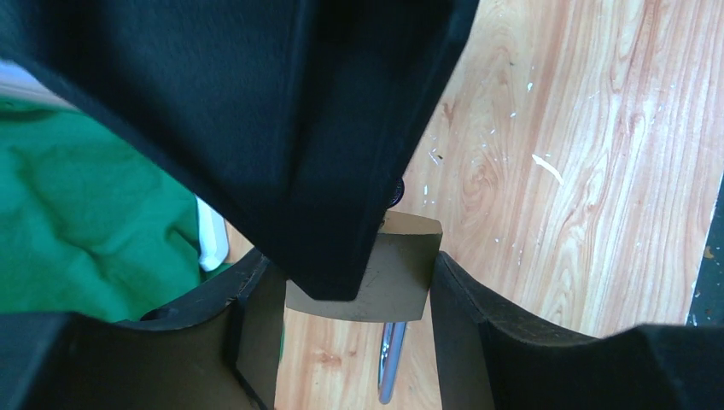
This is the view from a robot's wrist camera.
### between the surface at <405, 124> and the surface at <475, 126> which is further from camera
That's the surface at <475, 126>.

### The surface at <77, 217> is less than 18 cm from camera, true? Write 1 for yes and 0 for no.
0

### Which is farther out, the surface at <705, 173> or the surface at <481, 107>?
The surface at <481, 107> is further.

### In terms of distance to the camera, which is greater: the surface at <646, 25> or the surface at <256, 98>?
The surface at <646, 25>, I'd say.

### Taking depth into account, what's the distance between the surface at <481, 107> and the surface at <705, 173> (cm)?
roughly 16.9 cm

